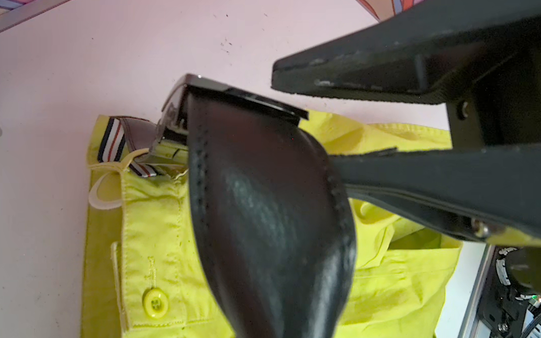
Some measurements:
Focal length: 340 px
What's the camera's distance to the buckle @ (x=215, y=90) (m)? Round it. roughly 0.10 m
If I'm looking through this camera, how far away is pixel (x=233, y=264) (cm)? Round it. roughly 7 cm
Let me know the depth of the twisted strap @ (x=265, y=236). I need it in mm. roughly 77 mm
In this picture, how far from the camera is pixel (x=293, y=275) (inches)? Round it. roughly 3 in
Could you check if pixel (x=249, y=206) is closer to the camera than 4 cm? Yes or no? no
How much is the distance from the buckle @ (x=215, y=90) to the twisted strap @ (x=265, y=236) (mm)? roughly 45 mm
